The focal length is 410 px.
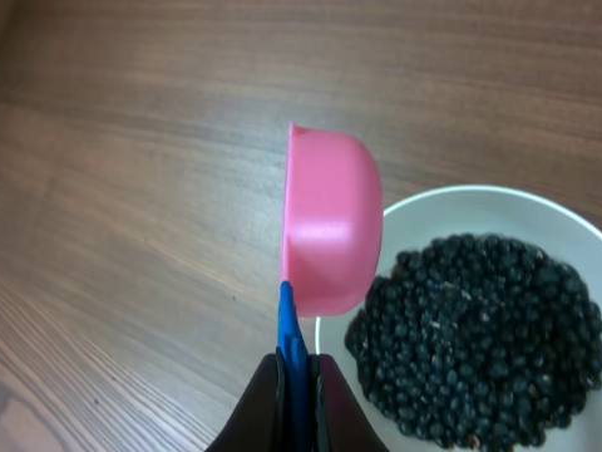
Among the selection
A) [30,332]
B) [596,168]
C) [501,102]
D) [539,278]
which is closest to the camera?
[539,278]

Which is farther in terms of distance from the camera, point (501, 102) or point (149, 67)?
point (149, 67)

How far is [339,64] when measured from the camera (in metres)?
0.39

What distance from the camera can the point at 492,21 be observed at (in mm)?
338

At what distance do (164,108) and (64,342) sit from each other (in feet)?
0.96

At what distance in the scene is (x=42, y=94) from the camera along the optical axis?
0.57 meters

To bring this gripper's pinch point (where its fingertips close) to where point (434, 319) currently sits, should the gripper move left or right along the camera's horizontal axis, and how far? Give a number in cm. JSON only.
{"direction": "right", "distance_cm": 8.7}

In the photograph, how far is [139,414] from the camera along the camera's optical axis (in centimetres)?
40.6

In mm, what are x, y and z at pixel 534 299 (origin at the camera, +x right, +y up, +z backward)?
(139, -44, -241)

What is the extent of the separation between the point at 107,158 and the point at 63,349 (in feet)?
0.75

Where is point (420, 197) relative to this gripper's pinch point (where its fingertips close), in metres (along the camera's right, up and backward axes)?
(0.069, 0.051, -0.138)

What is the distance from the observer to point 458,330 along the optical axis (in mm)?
259

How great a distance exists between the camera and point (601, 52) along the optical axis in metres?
0.30

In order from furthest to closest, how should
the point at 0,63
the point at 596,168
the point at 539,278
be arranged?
the point at 0,63 → the point at 596,168 → the point at 539,278

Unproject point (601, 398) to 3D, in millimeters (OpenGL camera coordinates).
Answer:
(159, -91, -213)

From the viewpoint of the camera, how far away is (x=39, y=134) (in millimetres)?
556

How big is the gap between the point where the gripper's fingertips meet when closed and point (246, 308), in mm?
292

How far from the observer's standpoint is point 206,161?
43.1 centimetres

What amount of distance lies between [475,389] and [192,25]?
18.53 inches

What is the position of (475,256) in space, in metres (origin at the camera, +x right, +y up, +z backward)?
(0.113, -0.020, -0.261)

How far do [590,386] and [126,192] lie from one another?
0.46 meters

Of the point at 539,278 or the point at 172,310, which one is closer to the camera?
the point at 539,278

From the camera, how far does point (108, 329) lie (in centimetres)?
44.1

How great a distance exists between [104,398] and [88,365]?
0.139 ft

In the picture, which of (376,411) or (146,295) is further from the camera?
(146,295)

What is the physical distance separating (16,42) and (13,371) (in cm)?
48.9

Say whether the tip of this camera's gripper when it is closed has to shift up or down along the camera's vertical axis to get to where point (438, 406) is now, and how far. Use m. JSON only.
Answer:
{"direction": "down", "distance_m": 0.076}
